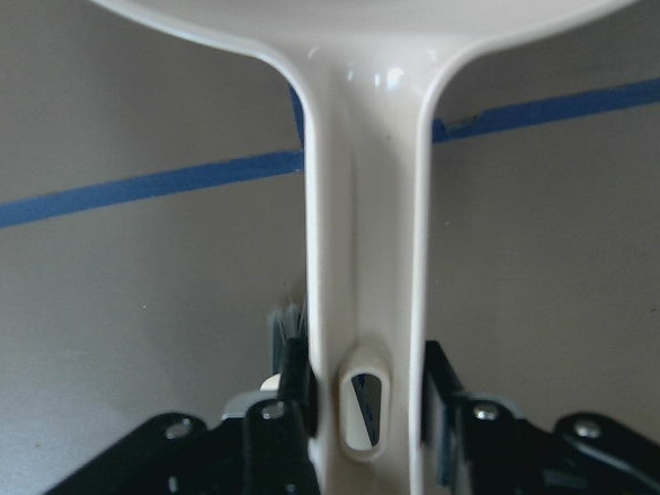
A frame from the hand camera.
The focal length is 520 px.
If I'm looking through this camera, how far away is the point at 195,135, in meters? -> 0.207 m
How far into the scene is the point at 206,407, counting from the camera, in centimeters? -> 25.2 cm
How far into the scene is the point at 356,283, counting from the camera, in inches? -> 5.8 in
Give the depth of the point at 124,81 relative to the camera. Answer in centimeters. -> 19.8 cm
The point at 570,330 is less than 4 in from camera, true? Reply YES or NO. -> NO
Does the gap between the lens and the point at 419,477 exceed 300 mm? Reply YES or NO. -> NO
